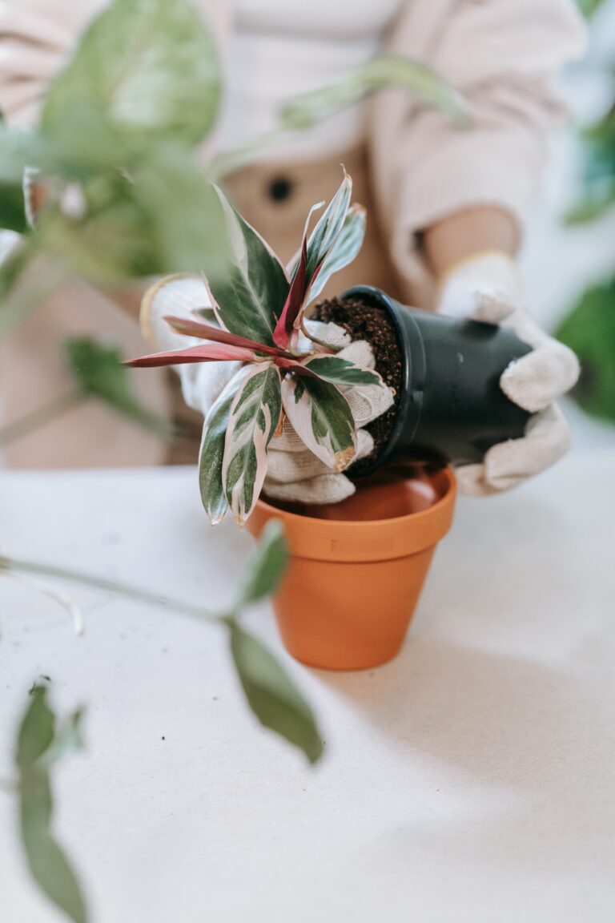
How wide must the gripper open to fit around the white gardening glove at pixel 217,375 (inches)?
3.6 in.
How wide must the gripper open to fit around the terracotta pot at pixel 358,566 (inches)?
5.7 in.
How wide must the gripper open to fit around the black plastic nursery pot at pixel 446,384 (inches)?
4.8 in.
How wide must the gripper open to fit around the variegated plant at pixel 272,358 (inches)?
5.4 in.
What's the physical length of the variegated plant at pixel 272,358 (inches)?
7.8 in.
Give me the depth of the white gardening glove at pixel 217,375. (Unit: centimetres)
73.0 cm.
